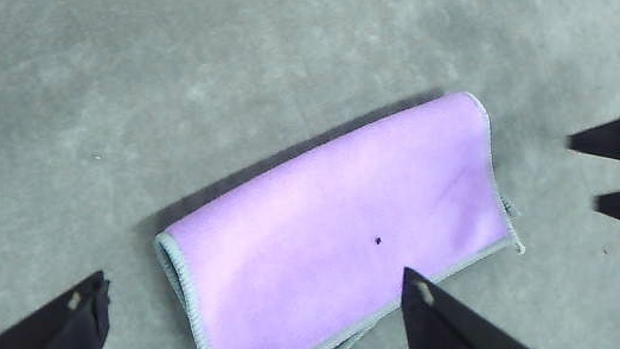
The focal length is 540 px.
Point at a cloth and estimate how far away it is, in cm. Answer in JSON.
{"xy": [283, 268], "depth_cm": 30.3}
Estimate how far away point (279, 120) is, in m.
0.335
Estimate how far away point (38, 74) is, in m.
0.272
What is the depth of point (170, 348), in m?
0.281
